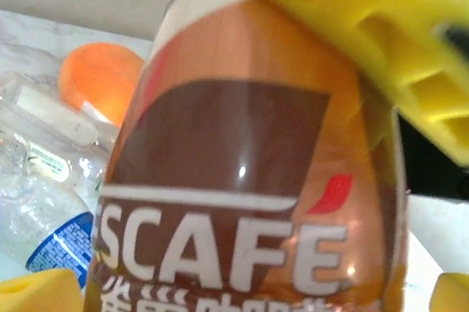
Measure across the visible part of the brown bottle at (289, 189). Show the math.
Actual size ≈ 5.4 cm
Edges: (108, 171), (405, 202)
Size in the image = √((405 − 108)² + (202 − 171)²) = 299 px
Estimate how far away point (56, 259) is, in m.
0.25
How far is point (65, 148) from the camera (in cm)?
32.1
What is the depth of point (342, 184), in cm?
6.1
